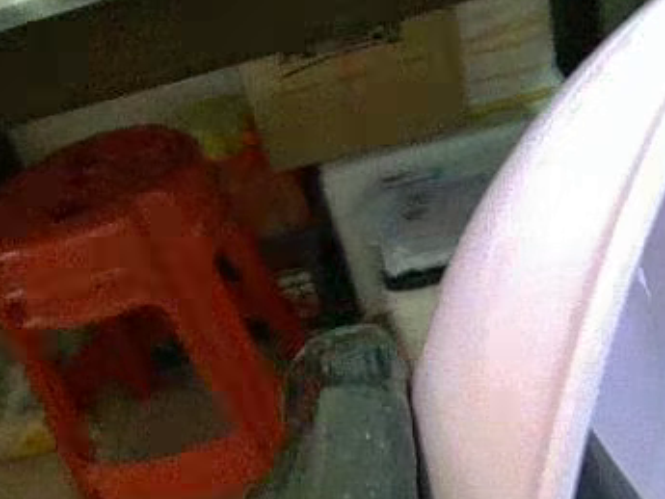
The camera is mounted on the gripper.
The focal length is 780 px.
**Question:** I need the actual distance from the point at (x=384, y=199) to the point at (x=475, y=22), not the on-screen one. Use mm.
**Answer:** 292 millimeters

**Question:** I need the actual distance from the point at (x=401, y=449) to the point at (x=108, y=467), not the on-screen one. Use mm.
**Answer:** 1010 millimeters

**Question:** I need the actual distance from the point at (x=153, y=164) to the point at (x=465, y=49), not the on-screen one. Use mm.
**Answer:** 517 millimeters

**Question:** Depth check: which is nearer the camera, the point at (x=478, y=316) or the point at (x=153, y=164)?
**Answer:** The point at (x=478, y=316)

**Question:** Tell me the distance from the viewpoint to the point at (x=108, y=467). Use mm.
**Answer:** 997 millimeters

